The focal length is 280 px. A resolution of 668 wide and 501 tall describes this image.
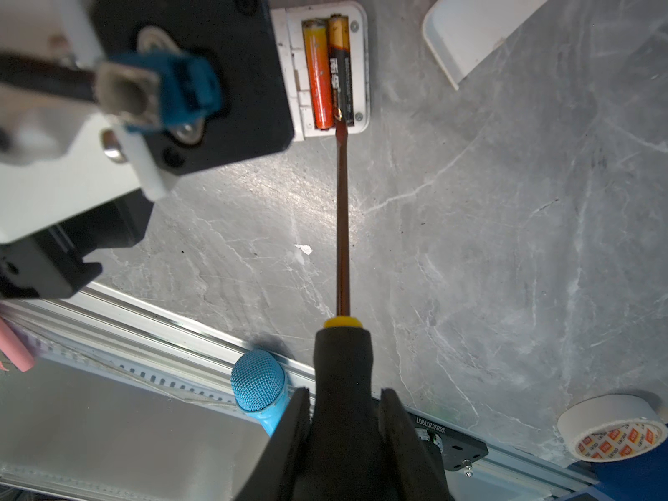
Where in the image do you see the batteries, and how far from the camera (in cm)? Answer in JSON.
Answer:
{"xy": [320, 99], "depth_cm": 14.4}

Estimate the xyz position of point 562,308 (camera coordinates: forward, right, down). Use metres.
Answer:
(0.233, 0.194, 0.046)

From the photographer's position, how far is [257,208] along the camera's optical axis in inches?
7.82

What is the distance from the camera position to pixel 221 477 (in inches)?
18.08

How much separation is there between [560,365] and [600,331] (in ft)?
0.162

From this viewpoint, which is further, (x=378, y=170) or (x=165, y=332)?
(x=165, y=332)

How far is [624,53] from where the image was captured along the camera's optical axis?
0.137 metres

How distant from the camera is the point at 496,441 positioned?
0.359m

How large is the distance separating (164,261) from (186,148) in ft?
0.655

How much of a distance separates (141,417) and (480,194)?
44.9 centimetres

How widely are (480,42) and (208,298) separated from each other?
0.255m

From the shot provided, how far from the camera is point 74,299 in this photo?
0.862 feet

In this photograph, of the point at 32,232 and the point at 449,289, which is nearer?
the point at 32,232

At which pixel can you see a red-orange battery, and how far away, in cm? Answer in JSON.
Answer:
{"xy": [317, 56], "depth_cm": 13.5}

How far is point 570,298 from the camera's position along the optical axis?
226 mm

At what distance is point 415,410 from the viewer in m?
0.333

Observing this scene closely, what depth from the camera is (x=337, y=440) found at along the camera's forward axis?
68 millimetres

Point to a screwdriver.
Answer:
(342, 217)

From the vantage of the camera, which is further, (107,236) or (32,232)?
(107,236)

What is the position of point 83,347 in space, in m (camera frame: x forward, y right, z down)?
(0.297, -0.252, 0.091)

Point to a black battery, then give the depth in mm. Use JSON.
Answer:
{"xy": [342, 69], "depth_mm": 137}
